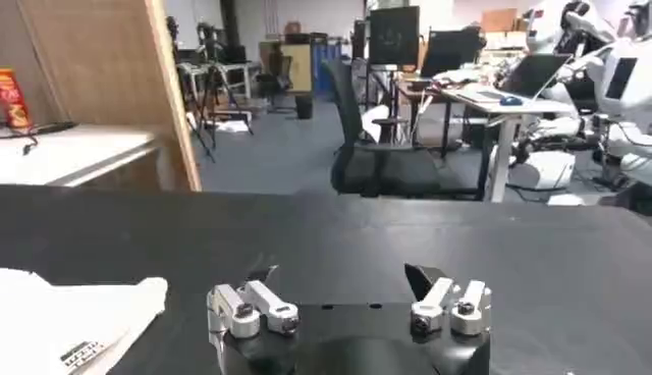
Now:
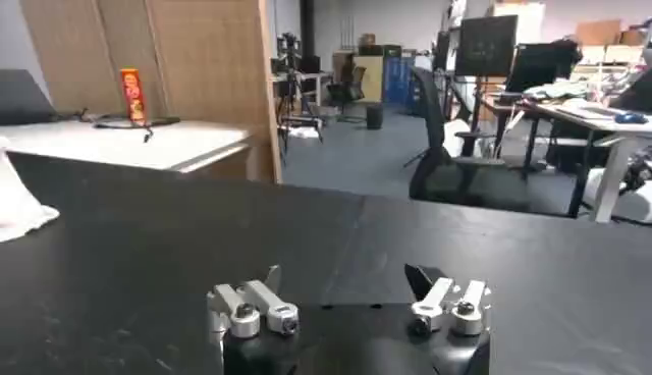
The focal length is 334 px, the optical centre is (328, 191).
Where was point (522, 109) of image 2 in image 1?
[430, 94]
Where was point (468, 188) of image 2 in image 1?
[381, 173]
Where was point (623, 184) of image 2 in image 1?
[513, 158]
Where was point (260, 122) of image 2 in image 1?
[166, 122]
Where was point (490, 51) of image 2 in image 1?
[398, 41]
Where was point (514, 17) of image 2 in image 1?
[416, 8]
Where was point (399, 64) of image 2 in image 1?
[326, 52]
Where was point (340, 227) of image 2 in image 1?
[219, 231]
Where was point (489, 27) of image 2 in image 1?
[395, 17]
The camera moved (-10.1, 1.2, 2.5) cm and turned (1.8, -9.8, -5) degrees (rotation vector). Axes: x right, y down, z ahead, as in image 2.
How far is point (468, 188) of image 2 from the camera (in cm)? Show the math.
Match in image 1: (381, 173)
Lens distortion: small
With the camera's turn undone = (381, 173) rotated by (-1.8, 9.8, 5) degrees = (443, 190)
Parallax in x = 443 − 468 = -25 px
Pixels from centre = 443 − 328 = 115 px
Depth = (focal length × move right − pixels from centre × move ahead) ÷ parallax = (334 × (-10.1) − 115 × 2.5) ÷ (-25) = (-3373.4 − 287.5) ÷ (-25) = -3660.9 ÷ (-25) = 146.4 cm
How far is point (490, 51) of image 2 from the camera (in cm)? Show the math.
Match in image 1: (398, 41)
Lens distortion: small
With the camera's turn undone = (398, 41) rotated by (-1.8, 9.8, 5) degrees = (472, 55)
Parallax in x = 472 − 490 = -18 px
Pixels from centre = 472 − 328 = 144 px
Depth = (focal length × move right − pixels from centre × move ahead) ÷ parallax = (334 × (-10.1) − 144 × 2.5) ÷ (-18) = (-3373.4 − 360) ÷ (-18) = -3733.4 ÷ (-18) = 207.4 cm
